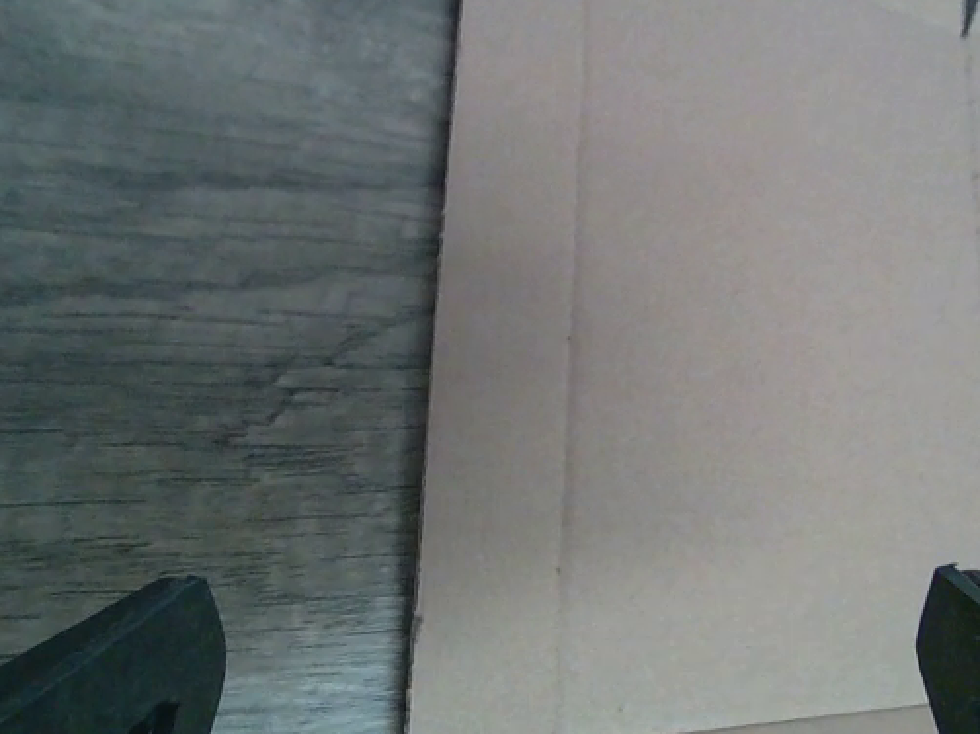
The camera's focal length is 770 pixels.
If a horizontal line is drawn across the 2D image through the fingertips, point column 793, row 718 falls below it.
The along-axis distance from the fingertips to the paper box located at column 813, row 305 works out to 109 millimeters.
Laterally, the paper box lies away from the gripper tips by 62 millimeters to the right.
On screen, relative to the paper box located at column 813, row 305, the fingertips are lower.
